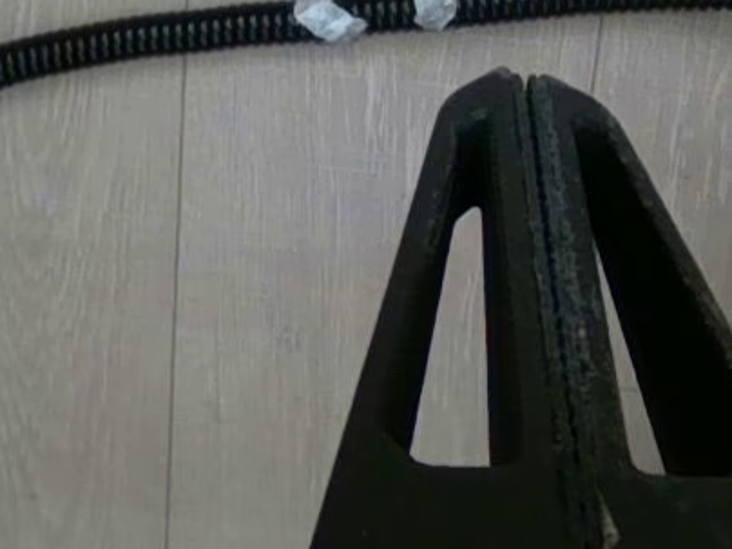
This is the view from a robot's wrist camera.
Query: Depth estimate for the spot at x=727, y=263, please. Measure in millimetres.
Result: ~594 mm
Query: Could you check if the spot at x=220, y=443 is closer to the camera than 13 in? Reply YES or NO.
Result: NO
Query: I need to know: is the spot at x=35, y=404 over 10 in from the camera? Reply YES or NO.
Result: YES
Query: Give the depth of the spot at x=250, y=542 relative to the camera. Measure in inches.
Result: ~26.7 in
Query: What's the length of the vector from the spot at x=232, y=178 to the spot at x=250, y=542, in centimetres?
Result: ~21.1 cm
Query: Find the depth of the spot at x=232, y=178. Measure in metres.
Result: ~0.607 m
